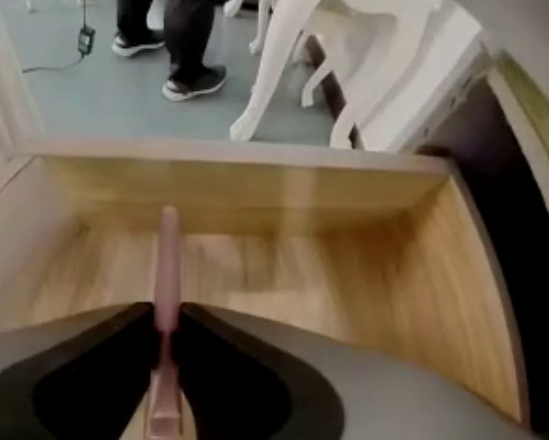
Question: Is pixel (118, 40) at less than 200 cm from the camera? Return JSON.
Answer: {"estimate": true}

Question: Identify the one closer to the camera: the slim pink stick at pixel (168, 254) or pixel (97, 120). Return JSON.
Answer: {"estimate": "slim pink stick at pixel (168, 254)"}

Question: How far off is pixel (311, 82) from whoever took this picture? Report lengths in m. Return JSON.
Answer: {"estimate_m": 1.078}

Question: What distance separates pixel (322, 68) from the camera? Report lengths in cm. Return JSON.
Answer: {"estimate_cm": 100.1}

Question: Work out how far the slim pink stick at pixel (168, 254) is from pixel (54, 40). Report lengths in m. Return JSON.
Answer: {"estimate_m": 1.627}

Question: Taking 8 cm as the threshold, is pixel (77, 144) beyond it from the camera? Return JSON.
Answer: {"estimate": true}

